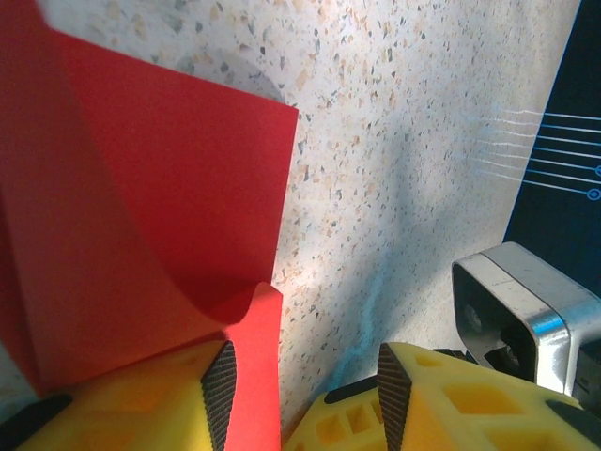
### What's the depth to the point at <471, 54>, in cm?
That's 19.6 cm.

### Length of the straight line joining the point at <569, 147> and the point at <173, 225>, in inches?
27.0 in

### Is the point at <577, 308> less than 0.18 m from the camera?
Yes.

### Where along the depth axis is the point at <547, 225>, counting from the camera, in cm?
That's 59.1 cm.

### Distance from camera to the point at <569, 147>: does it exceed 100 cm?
No.

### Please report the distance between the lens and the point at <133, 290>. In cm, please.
About 7.0 cm.

